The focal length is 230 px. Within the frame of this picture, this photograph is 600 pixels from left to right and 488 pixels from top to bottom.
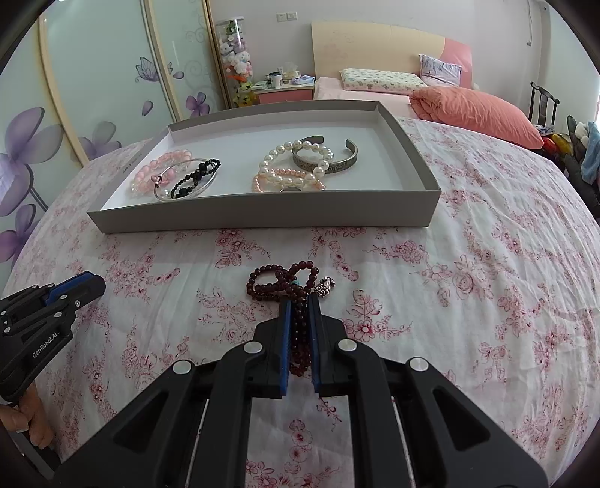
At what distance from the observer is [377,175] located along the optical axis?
198mm

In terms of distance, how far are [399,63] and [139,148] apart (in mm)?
2079

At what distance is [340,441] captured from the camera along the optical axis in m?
0.079

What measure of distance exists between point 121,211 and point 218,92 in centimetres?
215.7

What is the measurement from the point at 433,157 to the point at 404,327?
20.5cm

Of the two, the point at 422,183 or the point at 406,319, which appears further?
the point at 422,183

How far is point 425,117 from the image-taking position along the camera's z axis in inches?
38.10

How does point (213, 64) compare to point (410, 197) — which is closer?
point (410, 197)

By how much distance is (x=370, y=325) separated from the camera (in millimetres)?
117

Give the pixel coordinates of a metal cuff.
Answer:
(337, 160)

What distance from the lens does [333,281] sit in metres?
0.135

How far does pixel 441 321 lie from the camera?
111mm

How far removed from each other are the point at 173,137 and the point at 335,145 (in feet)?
0.850

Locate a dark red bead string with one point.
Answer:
(284, 280)

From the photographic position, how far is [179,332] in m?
0.122

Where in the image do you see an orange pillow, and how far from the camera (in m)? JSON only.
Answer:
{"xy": [476, 109], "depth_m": 0.683}

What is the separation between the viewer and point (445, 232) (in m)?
0.151

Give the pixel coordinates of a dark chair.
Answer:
(543, 105)

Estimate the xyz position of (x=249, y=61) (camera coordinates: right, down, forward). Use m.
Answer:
(-0.433, -1.565, 1.499)

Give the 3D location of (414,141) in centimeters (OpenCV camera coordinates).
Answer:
(14.5, -12.8, 24.5)

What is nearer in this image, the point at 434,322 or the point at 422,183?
the point at 434,322
